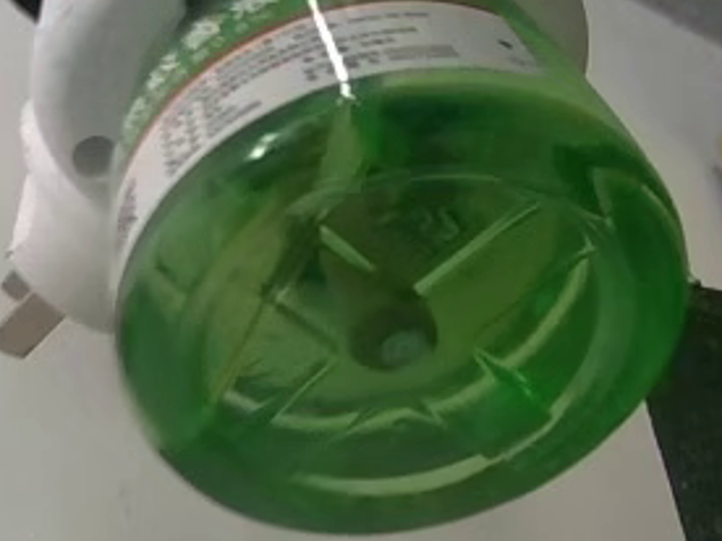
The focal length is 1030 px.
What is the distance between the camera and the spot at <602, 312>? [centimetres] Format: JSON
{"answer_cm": 9.0}
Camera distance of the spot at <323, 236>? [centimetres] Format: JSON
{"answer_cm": 8.1}
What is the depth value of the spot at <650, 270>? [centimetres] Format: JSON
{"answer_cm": 8.8}
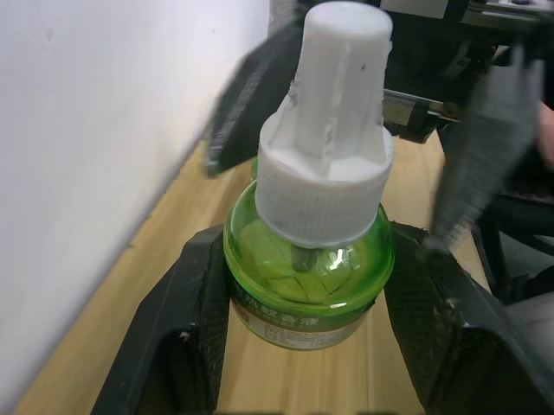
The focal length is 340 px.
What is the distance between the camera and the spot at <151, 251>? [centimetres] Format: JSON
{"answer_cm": 26.5}
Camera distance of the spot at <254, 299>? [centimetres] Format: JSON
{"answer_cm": 7.1}
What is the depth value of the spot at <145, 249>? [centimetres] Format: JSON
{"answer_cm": 26.7}
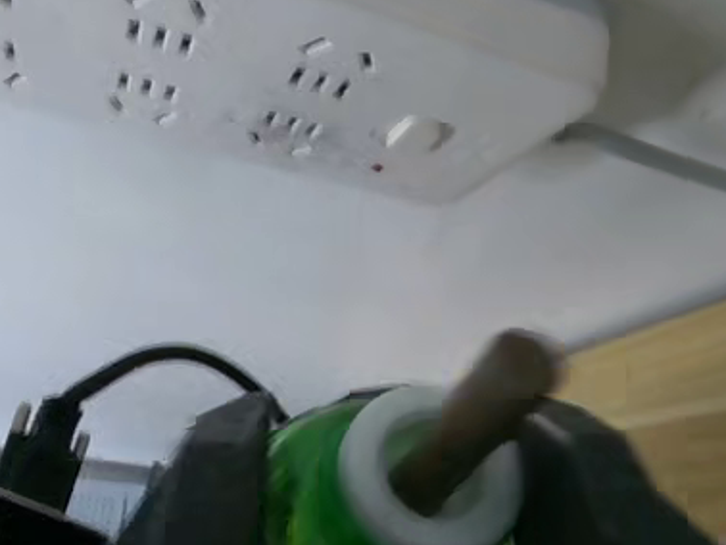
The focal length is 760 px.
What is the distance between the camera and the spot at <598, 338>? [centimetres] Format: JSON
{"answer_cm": 47.2}
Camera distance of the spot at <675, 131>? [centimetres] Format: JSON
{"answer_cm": 26.8}
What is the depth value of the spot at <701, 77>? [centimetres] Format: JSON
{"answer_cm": 24.0}
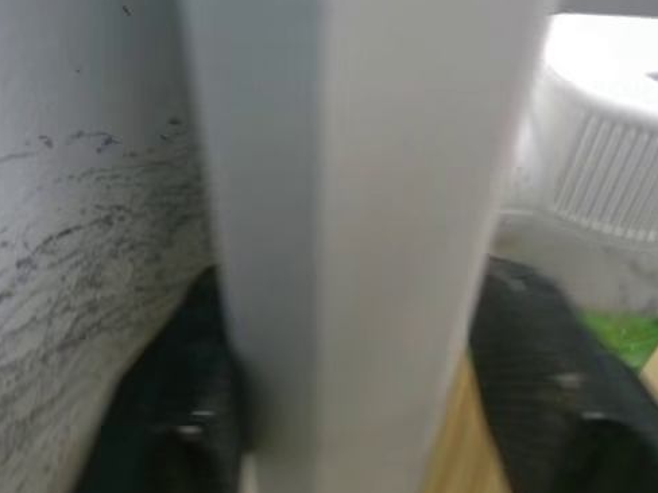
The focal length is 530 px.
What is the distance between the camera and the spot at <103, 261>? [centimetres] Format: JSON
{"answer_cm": 8.1}
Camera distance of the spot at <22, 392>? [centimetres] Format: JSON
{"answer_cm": 7.8}
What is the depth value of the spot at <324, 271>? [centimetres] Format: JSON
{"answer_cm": 5.4}
